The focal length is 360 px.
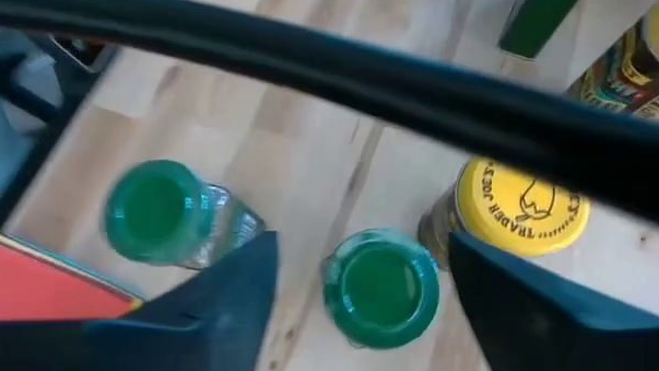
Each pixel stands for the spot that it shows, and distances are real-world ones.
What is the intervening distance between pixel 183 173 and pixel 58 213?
0.609ft

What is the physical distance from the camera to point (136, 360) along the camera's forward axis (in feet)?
0.14

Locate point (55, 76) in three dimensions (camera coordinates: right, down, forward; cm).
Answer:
(-22.9, -9.1, 29.3)

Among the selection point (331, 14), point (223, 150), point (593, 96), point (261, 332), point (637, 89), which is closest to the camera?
point (261, 332)

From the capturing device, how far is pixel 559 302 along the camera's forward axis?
6.3 cm

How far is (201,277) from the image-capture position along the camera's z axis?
7.4 cm

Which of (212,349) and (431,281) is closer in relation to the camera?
(212,349)

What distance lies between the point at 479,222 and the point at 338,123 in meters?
0.16

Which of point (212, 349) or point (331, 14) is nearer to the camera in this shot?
point (212, 349)

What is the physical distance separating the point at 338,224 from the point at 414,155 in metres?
0.08

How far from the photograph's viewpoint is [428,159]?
259 mm

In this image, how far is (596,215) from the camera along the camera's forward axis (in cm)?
23.9

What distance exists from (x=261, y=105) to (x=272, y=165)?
53 mm

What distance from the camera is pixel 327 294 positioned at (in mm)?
133

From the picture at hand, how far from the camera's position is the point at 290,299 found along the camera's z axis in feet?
0.78

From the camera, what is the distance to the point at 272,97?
0.930ft

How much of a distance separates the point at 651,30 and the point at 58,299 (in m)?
0.37

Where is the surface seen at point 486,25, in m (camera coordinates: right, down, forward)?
(0.130, -0.132, 0.290)

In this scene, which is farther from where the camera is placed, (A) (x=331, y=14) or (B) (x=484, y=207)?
(A) (x=331, y=14)

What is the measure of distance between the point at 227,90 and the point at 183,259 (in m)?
0.17

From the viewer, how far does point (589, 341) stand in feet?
0.18

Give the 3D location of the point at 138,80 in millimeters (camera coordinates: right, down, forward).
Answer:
(-161, -88, 297)

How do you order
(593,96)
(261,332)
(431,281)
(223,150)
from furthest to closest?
(223,150) > (593,96) > (431,281) > (261,332)
